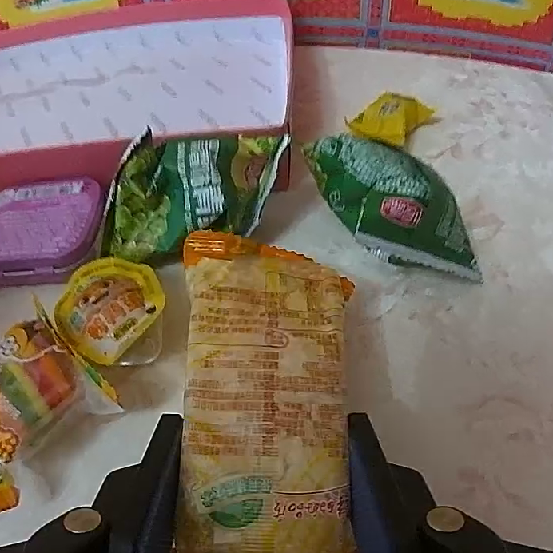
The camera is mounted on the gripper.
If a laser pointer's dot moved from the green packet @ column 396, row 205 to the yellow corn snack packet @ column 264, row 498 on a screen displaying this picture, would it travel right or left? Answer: left
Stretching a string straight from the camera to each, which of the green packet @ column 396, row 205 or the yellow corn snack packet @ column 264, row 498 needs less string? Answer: the yellow corn snack packet
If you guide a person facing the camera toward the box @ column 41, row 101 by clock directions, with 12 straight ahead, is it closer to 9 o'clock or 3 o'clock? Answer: 3 o'clock
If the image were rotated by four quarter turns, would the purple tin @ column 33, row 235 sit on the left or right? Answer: left
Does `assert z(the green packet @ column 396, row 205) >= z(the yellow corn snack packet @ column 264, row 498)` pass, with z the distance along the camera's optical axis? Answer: yes
